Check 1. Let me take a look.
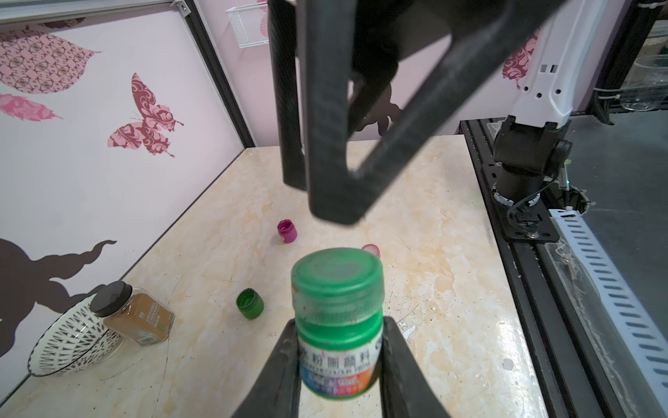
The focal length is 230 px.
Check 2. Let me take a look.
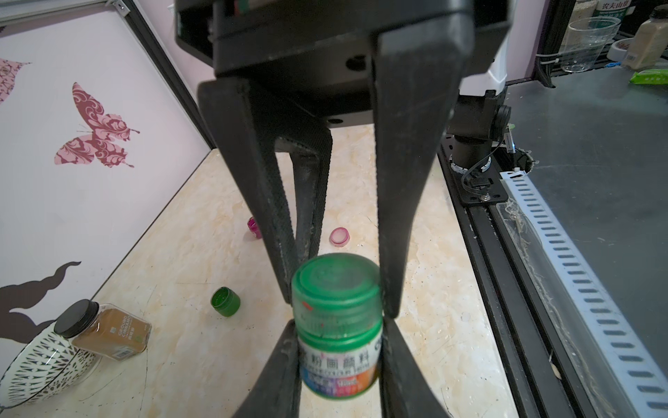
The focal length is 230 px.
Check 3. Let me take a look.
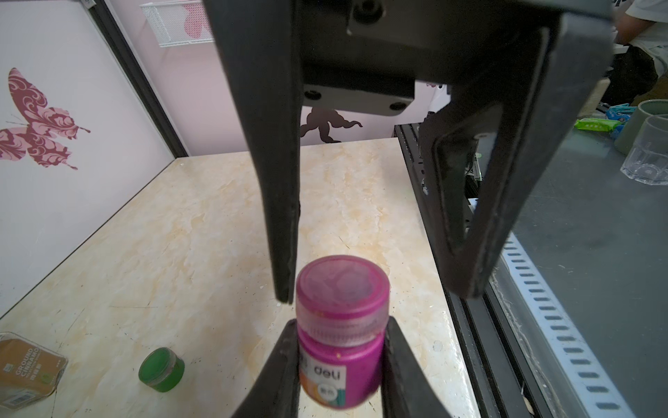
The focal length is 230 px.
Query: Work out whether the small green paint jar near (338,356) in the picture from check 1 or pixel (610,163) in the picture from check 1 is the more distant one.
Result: That would be pixel (610,163) in the picture from check 1.
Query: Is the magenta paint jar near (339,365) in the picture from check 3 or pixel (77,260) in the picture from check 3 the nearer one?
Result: Closer: the magenta paint jar near (339,365) in the picture from check 3
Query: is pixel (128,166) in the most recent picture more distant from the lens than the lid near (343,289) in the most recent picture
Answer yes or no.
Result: Yes
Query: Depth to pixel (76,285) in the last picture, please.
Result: Somewhere near 41.4 cm.
